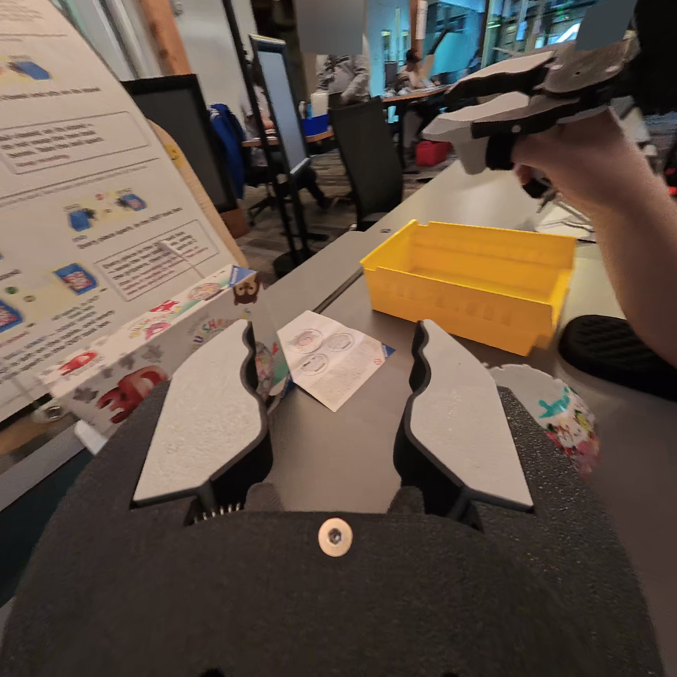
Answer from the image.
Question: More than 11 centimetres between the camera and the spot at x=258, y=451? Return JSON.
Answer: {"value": false}

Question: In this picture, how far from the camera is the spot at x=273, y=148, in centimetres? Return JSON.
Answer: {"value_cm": 229.6}

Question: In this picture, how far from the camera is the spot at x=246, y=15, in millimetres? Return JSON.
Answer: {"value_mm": 4232}

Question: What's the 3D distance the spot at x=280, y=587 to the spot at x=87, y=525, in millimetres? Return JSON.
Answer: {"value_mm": 40}

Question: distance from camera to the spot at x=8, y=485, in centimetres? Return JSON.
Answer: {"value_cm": 36.4}

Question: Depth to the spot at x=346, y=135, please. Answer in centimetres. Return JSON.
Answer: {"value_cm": 120.1}

